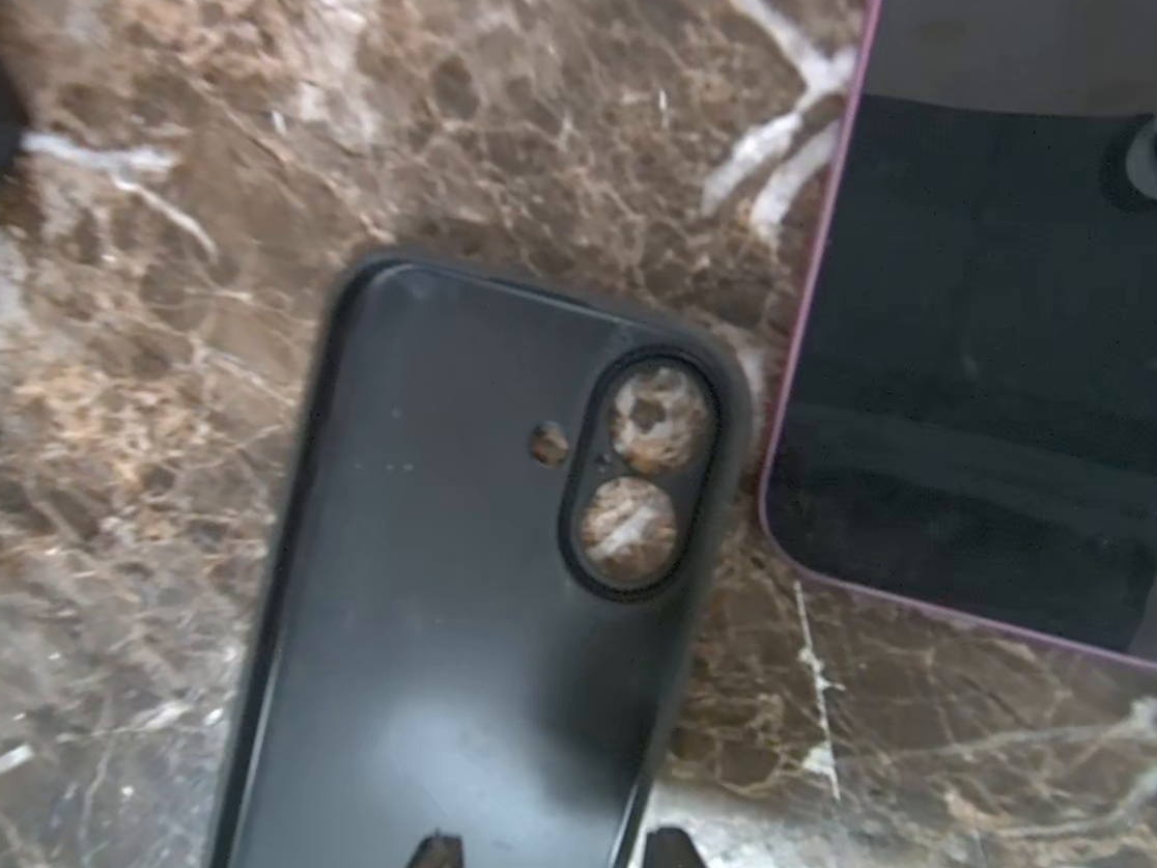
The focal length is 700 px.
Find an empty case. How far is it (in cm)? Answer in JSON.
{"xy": [443, 611], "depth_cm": 12.7}
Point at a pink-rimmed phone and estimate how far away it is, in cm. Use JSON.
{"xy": [1122, 287], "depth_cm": 9.8}
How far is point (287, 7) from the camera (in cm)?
12.5
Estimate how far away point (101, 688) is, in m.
0.14
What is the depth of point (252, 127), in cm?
12.8
